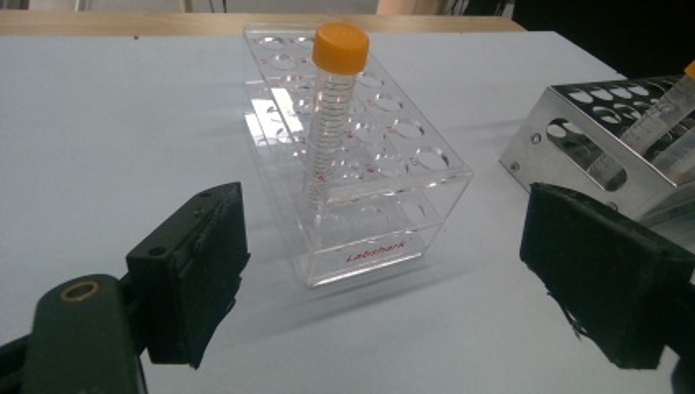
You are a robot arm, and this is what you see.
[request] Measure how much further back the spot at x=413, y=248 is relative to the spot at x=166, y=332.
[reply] 14 centimetres
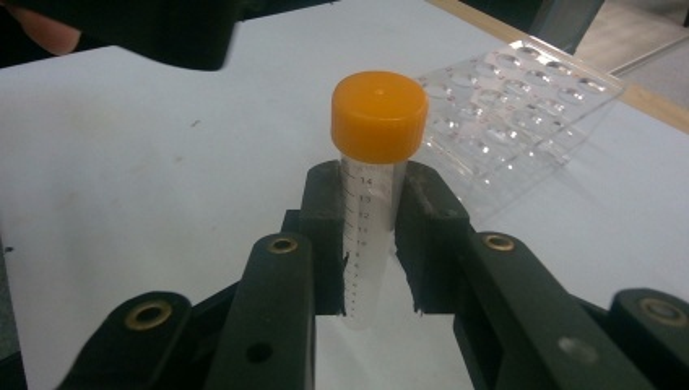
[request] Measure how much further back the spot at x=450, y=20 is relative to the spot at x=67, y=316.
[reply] 28 centimetres
